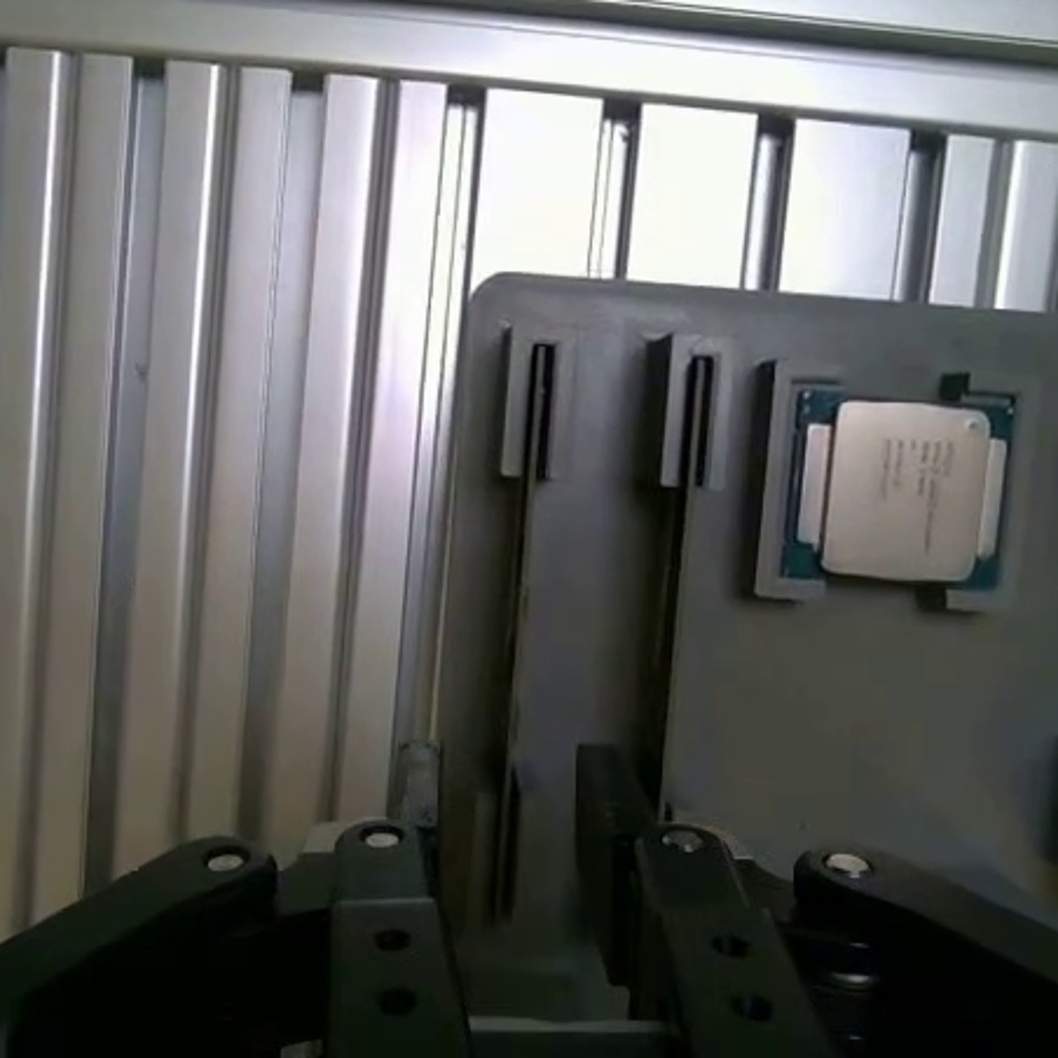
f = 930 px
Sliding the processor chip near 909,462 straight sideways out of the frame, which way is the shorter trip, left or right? right
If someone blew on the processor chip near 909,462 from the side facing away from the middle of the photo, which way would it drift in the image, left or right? left
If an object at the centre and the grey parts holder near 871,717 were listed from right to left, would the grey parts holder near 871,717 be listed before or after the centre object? before
